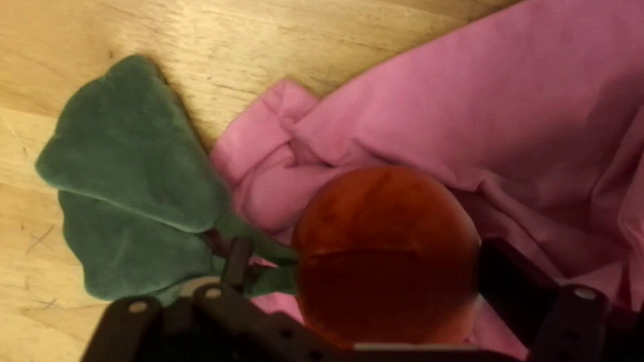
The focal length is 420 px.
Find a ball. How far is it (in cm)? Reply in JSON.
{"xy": [390, 226], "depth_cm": 15.2}
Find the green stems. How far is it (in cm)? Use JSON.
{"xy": [268, 243], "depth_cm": 17.4}
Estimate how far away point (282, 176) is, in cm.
18.9
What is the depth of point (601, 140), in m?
0.18
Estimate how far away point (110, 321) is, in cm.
10.2
